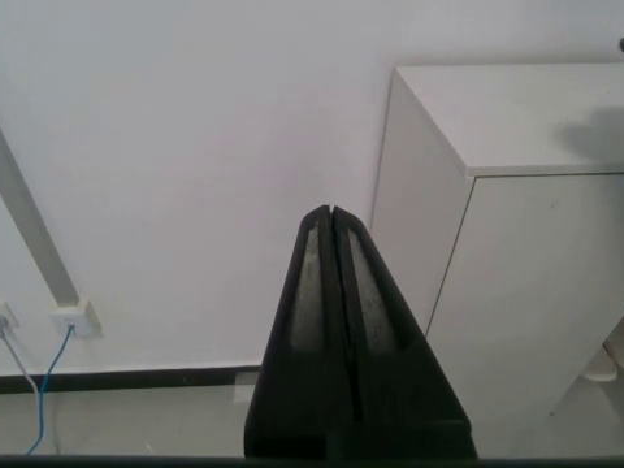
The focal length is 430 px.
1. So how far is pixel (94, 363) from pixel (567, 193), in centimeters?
92.8
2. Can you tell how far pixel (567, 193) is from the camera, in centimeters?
35.6
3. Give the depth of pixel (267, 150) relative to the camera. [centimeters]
61.2
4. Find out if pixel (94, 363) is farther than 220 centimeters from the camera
Nope
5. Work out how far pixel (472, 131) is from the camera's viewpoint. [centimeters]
38.2
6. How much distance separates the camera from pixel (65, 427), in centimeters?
89.6
